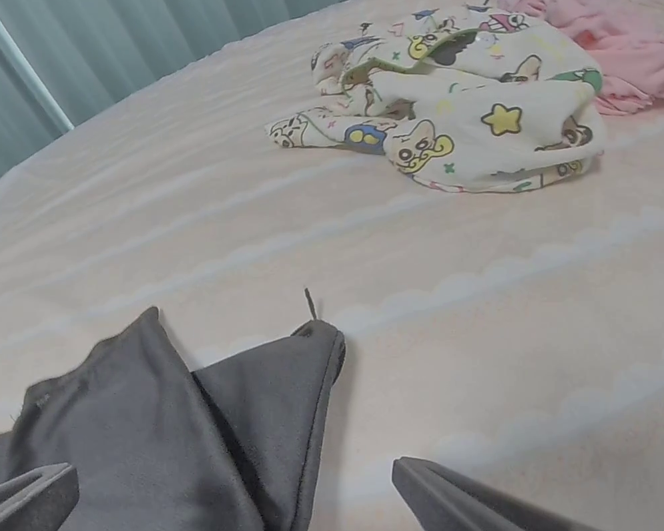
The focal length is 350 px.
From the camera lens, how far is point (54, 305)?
25.3 centimetres

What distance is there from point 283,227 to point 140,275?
0.409ft

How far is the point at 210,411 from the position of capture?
0.479 feet

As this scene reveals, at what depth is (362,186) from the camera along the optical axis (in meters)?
0.261

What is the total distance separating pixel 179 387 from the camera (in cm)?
15.4

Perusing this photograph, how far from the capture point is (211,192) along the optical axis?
311 millimetres

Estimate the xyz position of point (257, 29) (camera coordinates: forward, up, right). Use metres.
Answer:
(1.231, 0.951, -0.238)

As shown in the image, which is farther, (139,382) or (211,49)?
(211,49)

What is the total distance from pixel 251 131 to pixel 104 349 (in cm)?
29.8

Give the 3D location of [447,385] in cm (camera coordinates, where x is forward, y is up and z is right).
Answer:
(15.1, -5.1, 5.3)

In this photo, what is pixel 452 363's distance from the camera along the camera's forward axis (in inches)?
6.18

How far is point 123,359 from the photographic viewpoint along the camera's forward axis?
181 millimetres

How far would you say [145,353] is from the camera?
183 millimetres

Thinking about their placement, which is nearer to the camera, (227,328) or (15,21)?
(227,328)

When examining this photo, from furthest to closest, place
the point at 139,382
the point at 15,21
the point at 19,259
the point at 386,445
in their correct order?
the point at 15,21, the point at 19,259, the point at 139,382, the point at 386,445

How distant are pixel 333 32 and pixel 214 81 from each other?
0.265 m

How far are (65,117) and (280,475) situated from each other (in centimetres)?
172.6

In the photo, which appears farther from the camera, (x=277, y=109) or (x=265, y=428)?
(x=277, y=109)

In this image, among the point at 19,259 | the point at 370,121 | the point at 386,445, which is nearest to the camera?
the point at 386,445

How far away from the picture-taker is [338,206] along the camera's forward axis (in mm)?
251

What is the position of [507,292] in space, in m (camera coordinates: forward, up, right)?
(0.176, -0.012, 0.090)

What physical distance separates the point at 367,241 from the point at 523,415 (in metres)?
0.128

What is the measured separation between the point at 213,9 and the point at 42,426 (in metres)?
1.495
